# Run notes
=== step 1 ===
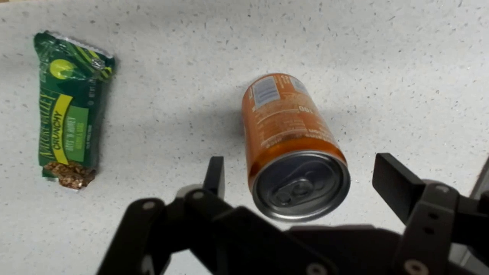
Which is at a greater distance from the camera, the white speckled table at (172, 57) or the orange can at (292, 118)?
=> the white speckled table
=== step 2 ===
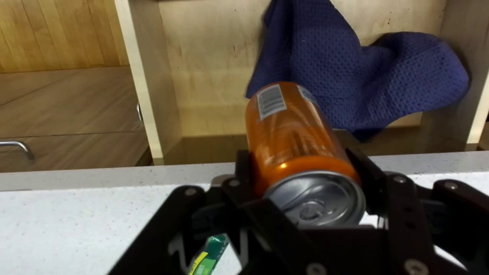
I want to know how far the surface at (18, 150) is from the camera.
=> 16.8 in
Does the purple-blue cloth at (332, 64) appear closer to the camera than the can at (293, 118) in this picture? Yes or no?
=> no
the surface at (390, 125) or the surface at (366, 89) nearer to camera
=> the surface at (366, 89)
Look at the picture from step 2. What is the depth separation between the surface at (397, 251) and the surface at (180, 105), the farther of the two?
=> 12.7 in
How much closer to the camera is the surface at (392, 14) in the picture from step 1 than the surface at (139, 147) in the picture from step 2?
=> 8.2 in
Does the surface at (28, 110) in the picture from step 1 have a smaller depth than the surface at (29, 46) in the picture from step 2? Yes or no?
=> yes
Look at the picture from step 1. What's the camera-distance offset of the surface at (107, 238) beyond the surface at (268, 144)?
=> 6.3 in
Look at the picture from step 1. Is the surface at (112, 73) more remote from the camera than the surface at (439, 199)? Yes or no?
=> yes
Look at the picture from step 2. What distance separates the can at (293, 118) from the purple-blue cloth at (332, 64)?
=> 6.8 in
